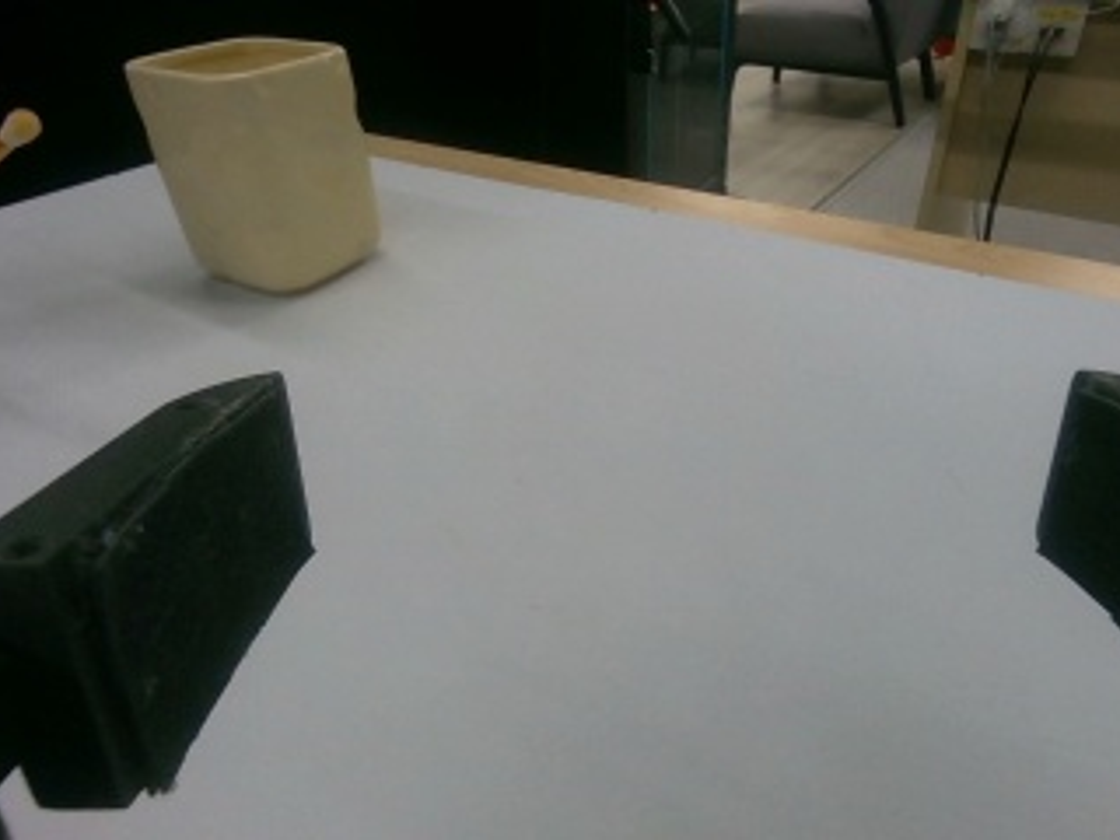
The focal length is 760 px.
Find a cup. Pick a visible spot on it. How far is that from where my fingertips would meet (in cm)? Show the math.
Where the fingertips would meet: pixel (678, 464), depth ≈ 11.2 cm
Cup: pixel (246, 99), depth ≈ 34.2 cm
Forward = object depth − fingertip depth = 34.2 − 11.2 = 23.0 cm
Right of the fingertips ≈ -17.7 cm
Down from the fingertips ≈ -15.1 cm
Straight-line distance = √(forward² + right² + down²) = √(23.0² + (-17.7)² + (-15.1)²) = 32.7 cm
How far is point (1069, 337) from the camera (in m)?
0.351
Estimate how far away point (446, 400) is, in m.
0.323
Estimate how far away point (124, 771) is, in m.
0.061
